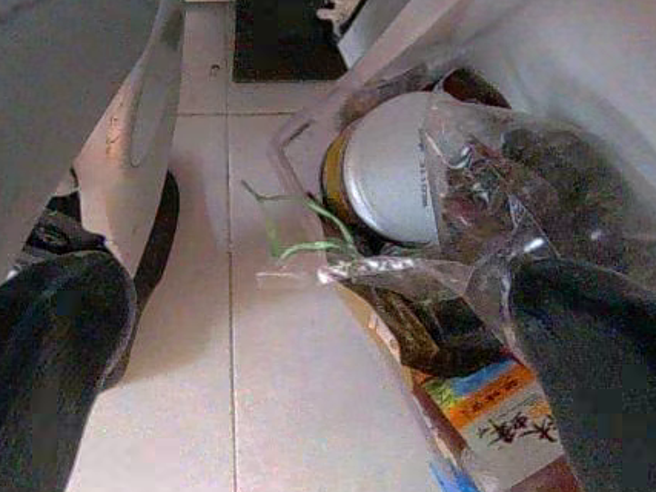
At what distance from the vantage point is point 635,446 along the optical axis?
79 mm

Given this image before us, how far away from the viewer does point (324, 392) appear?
1.843 feet

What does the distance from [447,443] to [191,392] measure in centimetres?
28.1

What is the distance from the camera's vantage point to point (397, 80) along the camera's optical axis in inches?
14.42

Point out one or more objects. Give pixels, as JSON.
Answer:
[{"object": "door bin", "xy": [478, 248]}]

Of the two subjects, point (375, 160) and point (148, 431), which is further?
point (148, 431)

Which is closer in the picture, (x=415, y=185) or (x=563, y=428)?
(x=563, y=428)

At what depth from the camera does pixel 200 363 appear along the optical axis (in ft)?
1.852

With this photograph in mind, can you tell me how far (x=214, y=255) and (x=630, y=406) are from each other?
518 millimetres

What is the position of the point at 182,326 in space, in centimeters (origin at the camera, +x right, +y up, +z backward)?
(-13.5, -7.4, -57.0)

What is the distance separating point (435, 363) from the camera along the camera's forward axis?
0.350 m

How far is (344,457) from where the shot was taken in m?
0.551

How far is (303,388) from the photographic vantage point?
1.845 ft

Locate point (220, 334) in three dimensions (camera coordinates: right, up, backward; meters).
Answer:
(-0.099, -0.080, -0.570)

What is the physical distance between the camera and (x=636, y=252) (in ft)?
0.882

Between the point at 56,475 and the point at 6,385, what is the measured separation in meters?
0.022

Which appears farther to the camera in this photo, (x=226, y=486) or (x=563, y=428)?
(x=226, y=486)
